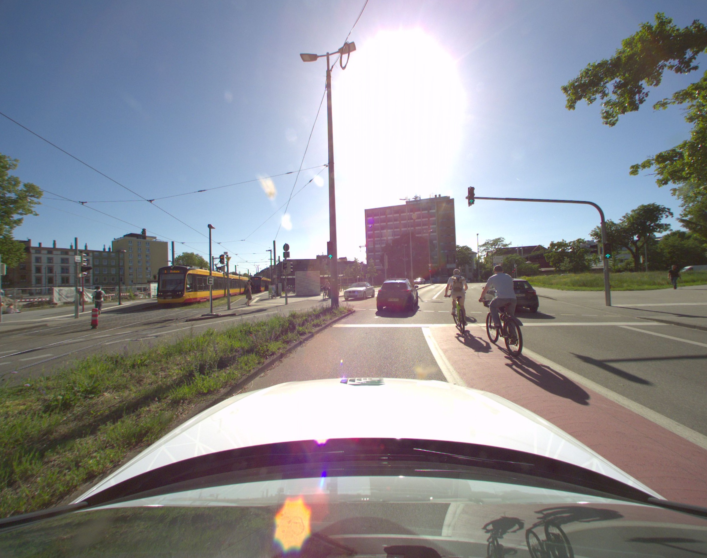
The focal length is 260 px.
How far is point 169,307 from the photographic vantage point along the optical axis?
21.7 meters

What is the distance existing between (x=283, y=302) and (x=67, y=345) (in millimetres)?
14000

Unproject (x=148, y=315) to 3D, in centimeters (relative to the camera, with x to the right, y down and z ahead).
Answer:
(-1251, 224, 1575)

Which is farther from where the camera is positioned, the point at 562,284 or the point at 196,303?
the point at 562,284

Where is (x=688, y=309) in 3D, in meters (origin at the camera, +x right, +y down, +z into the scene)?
(13.05, 1.26, 10.45)

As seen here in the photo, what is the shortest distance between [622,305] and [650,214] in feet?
132

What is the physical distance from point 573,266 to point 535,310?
76.3 meters

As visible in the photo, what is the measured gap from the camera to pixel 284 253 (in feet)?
66.9

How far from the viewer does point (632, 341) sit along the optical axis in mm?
6146

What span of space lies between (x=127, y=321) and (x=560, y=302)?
919 inches

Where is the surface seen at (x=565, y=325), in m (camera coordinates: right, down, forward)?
(6.41, 1.49, 8.20)

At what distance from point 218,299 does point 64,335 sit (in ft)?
69.3

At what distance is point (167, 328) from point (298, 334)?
252 inches

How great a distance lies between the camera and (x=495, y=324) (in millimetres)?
5728

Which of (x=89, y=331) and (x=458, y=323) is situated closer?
(x=458, y=323)

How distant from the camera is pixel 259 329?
7452 millimetres

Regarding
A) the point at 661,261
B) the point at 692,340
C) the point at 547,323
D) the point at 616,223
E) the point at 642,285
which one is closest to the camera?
the point at 692,340

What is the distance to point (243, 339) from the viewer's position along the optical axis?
6.13 metres

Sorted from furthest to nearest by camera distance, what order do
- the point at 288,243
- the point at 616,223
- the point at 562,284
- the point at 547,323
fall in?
1. the point at 616,223
2. the point at 562,284
3. the point at 288,243
4. the point at 547,323

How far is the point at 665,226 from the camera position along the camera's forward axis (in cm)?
3855

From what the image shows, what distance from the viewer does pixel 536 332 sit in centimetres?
738

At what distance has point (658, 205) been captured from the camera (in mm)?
37717
